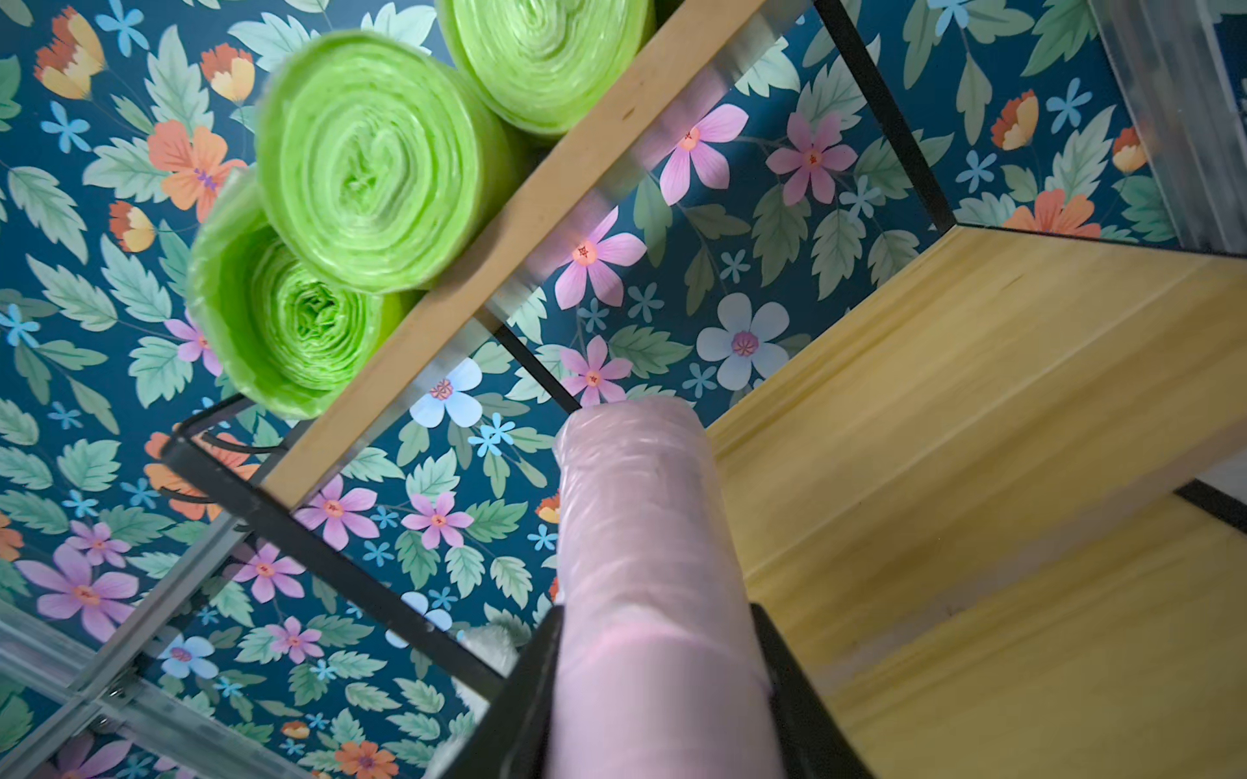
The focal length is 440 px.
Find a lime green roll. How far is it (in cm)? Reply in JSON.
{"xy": [391, 163], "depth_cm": 9.4}
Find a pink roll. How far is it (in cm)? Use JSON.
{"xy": [647, 642], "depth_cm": 7.1}
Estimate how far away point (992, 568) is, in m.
0.141
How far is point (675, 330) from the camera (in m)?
0.409
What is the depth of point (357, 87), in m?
0.089
